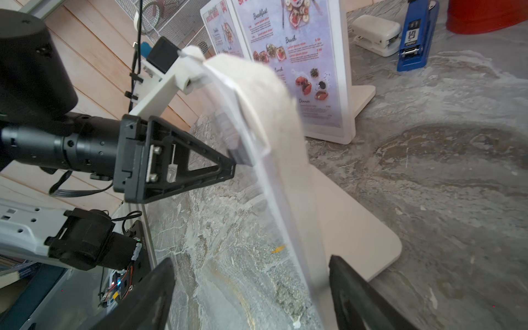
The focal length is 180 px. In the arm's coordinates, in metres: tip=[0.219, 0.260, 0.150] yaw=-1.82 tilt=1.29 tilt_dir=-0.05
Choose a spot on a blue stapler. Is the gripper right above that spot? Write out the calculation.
Blue stapler: at (422, 11)
Spot straight below the gripper: (335, 308)
Error right in the image ≈ 0.224 m
Error up in the image ≈ 0.294 m
Image right, in the arm's axes = (cos(yaw), sin(yaw)) = (cos(-1.82), sin(-1.82)) = (-0.247, -0.969)
Image up, in the arm's axes = (-sin(yaw), cos(yaw)) = (0.969, -0.247)
Move = error right * image right + error up * image up = 0.224 * (-0.247, -0.969) + 0.294 * (0.969, -0.247) = (0.230, -0.290) m
Target = tip + move = (0.219, 0.260) + (0.230, -0.290) = (0.449, -0.030) m
Distance to move = sqrt(0.230^2 + (-0.290)^2) = 0.370 m
Lined up (within 0.02 m)? 0.370 >= 0.02, so no
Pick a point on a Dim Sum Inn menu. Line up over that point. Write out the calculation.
Dim Sum Inn menu: at (285, 26)
Spot straight below the gripper: (335, 308)
Error right in the image ≈ 0.057 m (measured parallel to the ground, though from here the point appears left of the landing spot)
Error up in the image ≈ 0.241 m
Image right, in the arm's axes = (cos(yaw), sin(yaw)) = (cos(-1.82), sin(-1.82)) = (-0.247, -0.969)
Image up, in the arm's axes = (-sin(yaw), cos(yaw)) = (0.969, -0.247)
Move = error right * image right + error up * image up = 0.057 * (-0.247, -0.969) + 0.241 * (0.969, -0.247) = (0.219, -0.115) m
Target = tip + move = (0.219, 0.260) + (0.219, -0.115) = (0.438, 0.145) m
Distance to move = sqrt(0.219^2 + (-0.115)^2) = 0.247 m
Lined up before the move (within 0.02 m)? 0.247 >= 0.02, so no
